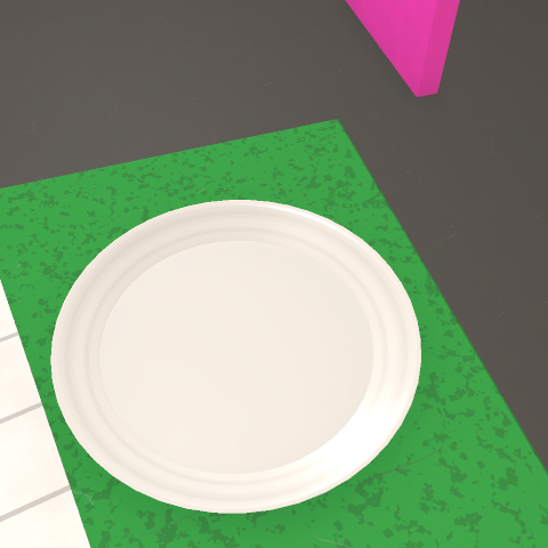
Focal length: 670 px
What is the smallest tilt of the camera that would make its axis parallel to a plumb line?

39°.

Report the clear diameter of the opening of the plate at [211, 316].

185 millimetres.

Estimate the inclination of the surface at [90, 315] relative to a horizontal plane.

29°.

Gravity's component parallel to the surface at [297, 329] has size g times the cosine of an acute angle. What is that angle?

90°.

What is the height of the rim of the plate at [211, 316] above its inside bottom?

12 millimetres.

